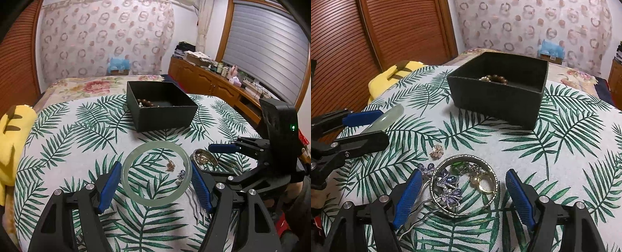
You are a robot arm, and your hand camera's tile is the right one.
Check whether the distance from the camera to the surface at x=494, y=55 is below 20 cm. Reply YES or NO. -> NO
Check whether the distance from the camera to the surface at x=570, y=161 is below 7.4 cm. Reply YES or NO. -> NO
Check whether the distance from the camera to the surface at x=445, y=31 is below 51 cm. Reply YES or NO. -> NO
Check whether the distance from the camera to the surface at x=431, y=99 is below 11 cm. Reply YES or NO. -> NO
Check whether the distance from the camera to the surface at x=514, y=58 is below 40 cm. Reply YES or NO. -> YES
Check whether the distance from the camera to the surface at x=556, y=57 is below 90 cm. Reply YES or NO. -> NO
